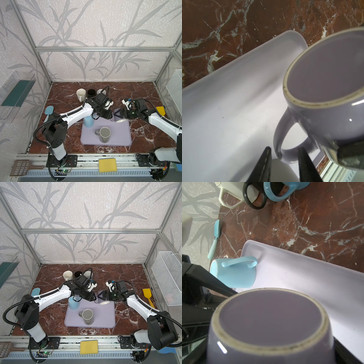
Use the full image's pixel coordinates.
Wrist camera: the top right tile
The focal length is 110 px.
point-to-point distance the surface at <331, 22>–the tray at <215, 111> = 0.316m.
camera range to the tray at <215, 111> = 0.175m.
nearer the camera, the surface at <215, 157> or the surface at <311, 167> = The surface at <311, 167>.
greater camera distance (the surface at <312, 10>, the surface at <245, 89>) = The surface at <312, 10>.
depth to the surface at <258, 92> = 0.196m.
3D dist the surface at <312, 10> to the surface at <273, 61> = 0.151m.
